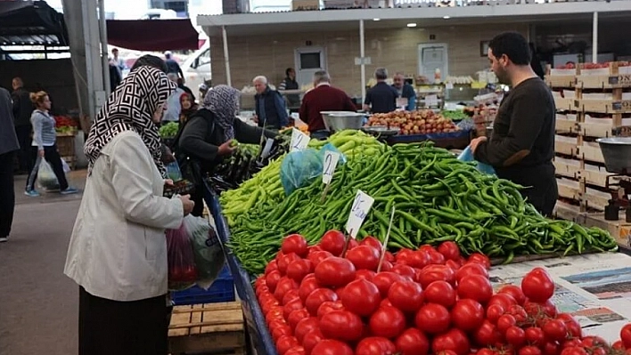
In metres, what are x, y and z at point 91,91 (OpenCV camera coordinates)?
(-4.41, -1.70, 13.48)

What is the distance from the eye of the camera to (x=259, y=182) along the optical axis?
4.46 meters

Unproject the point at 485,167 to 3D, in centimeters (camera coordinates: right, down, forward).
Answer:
(107, -6, 432)

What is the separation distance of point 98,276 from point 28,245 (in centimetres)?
544

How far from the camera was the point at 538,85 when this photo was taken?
3824mm

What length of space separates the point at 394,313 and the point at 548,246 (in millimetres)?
1354

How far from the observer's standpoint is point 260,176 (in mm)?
4539

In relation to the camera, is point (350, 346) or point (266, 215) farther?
point (266, 215)

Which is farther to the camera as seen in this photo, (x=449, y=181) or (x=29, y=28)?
(x=29, y=28)

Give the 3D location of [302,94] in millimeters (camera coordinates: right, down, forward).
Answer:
(-277, -1774, 14656)

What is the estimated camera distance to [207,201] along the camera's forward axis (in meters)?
5.57

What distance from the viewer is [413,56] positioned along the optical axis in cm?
1720

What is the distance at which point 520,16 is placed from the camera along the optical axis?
1534 centimetres

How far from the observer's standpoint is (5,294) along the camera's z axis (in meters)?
6.12

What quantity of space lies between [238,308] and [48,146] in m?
8.02

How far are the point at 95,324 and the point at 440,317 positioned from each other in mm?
1987

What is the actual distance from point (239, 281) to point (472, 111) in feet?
28.1

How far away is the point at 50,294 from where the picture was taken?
6035 millimetres

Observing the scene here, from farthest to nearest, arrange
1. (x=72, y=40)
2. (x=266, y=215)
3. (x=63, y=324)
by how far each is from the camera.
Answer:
(x=72, y=40) > (x=63, y=324) > (x=266, y=215)

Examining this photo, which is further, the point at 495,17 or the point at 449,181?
the point at 495,17

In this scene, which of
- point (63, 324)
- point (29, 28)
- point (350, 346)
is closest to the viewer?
point (350, 346)

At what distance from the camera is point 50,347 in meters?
4.79

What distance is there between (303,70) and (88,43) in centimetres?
537
